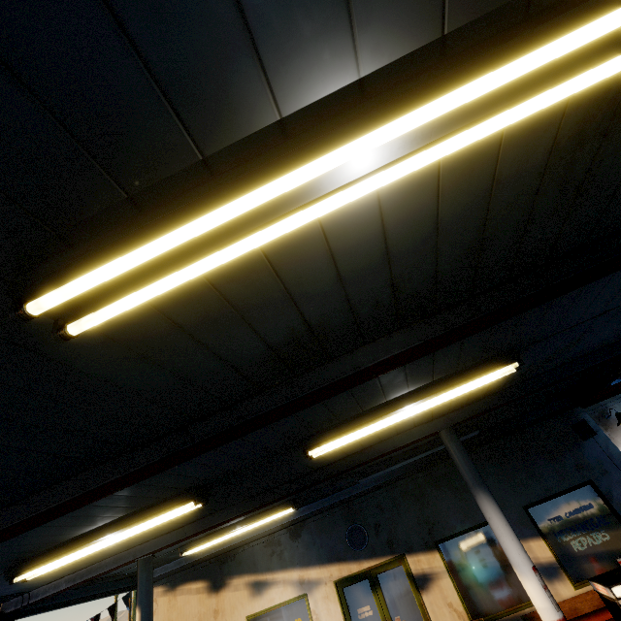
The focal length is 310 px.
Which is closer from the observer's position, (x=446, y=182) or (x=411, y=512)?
(x=446, y=182)

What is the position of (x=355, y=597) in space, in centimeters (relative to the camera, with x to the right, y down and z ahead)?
(111, 707, 765)

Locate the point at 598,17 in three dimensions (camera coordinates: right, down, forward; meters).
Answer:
(1.04, -1.06, 1.13)

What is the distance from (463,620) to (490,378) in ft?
21.8

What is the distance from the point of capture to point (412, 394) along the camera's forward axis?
4.04 metres

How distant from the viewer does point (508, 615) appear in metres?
6.65

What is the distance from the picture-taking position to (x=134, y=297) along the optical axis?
1.33 m

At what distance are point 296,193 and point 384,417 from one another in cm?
360

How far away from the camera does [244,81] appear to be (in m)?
1.05

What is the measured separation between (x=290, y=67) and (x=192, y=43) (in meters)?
0.31

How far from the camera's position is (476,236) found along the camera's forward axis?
2.05 m

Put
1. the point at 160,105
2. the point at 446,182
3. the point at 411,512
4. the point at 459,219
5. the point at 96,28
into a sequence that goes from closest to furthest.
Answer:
the point at 96,28 < the point at 160,105 < the point at 446,182 < the point at 459,219 < the point at 411,512

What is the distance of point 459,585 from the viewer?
23.5ft

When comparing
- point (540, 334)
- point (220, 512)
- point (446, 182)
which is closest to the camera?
point (446, 182)

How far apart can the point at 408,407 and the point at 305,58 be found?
3941 millimetres

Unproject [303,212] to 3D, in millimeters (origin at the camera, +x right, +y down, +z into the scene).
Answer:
(-30, -407, 1282)

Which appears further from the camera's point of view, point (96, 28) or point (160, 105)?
point (160, 105)

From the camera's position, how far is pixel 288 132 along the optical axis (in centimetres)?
121

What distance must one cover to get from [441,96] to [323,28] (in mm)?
489

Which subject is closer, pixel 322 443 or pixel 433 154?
pixel 433 154

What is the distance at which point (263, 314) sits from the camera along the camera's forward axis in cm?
199

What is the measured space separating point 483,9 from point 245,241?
1.20m

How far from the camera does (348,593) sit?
7.73 meters
